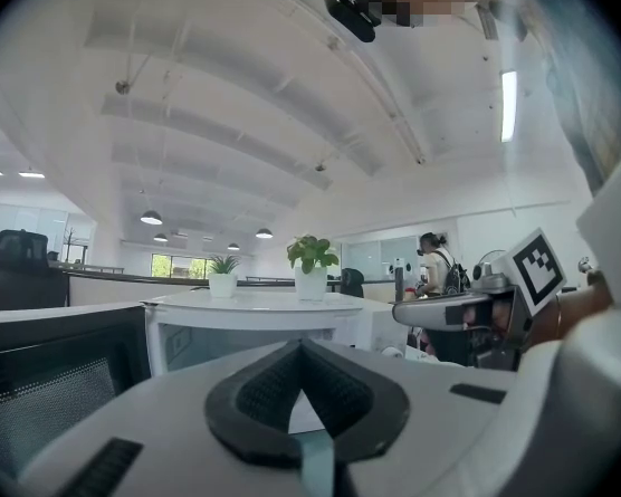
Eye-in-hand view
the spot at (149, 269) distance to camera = 4.30 m
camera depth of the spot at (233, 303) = 0.25 m
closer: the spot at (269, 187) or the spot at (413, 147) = the spot at (413, 147)
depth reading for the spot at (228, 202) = 4.74 m
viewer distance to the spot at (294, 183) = 4.40 m
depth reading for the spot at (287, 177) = 4.14 m
